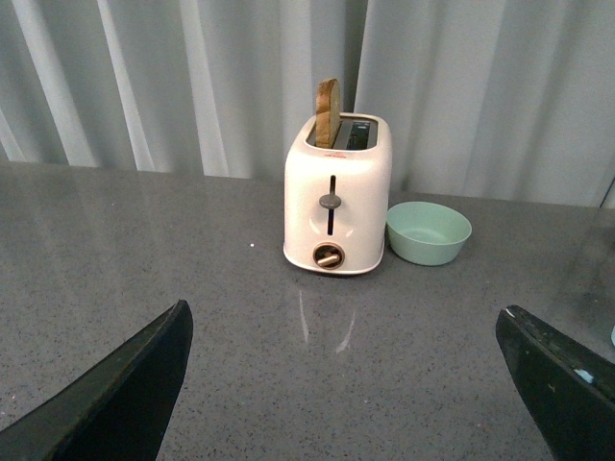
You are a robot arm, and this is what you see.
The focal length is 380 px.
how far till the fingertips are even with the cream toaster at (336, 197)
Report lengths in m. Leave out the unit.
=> 0.310
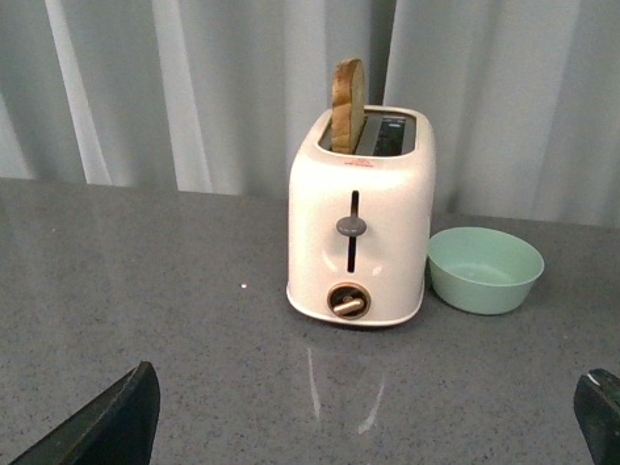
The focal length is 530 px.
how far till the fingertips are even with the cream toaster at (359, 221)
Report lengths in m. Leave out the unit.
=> 0.311
